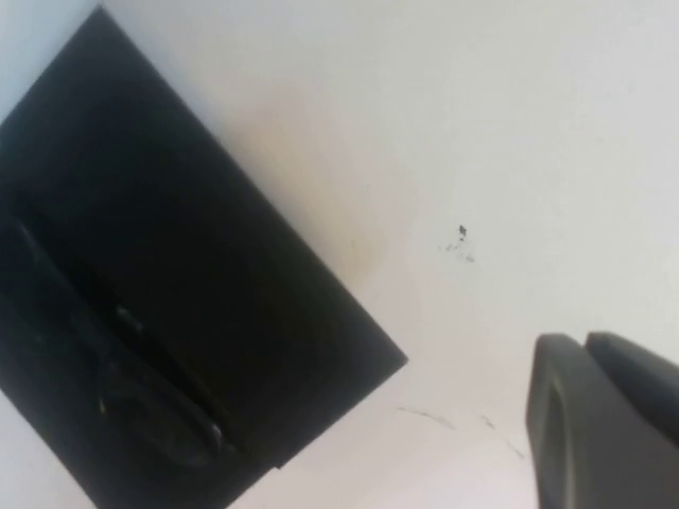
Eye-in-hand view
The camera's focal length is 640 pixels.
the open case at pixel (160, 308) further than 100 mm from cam Yes.
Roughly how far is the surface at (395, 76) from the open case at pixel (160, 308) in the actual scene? 153 mm.
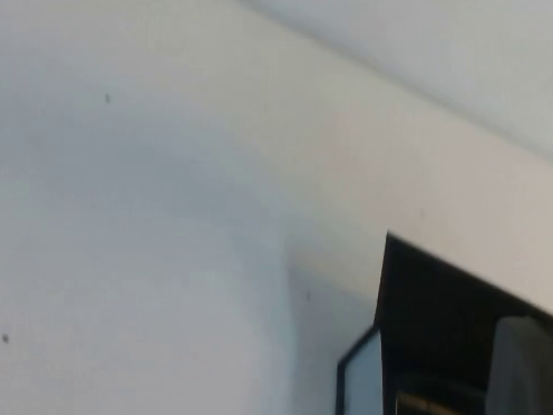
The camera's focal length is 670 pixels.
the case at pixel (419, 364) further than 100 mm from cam Yes.
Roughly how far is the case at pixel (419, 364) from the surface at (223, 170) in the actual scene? 226 mm.
